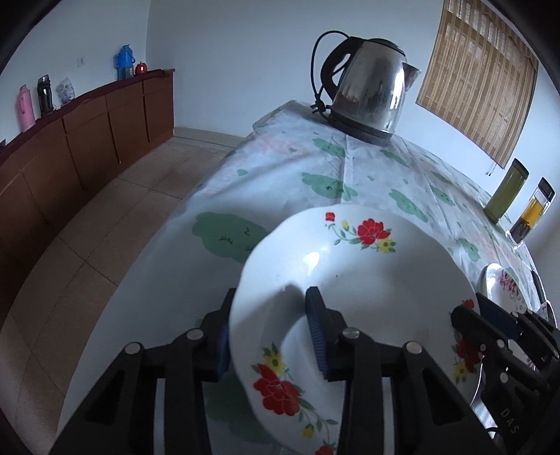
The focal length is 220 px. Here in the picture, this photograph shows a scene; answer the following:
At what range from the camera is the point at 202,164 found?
5.284 ft

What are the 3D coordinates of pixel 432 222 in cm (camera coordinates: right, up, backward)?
(21.7, 2.3, -23.4)

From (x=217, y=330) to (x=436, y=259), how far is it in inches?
6.50

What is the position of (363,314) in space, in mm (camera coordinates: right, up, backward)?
(62, -52, -132)

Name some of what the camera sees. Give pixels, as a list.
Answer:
- glass jar (532,217)

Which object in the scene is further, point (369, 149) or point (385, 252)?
point (369, 149)

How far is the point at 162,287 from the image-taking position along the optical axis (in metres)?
0.124

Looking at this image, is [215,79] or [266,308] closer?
[266,308]

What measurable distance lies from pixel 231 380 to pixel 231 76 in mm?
1969

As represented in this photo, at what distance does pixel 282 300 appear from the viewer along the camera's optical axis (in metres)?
0.116

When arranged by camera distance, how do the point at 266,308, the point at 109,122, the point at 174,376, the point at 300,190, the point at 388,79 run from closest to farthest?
the point at 174,376, the point at 266,308, the point at 300,190, the point at 388,79, the point at 109,122

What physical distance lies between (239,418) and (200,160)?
6.046 feet

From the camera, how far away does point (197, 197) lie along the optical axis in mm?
183

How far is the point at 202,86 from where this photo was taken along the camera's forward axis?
150.5 cm

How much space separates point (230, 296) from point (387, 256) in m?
0.122

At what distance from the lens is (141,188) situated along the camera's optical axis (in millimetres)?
1330

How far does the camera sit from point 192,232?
157mm

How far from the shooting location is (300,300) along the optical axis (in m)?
0.126
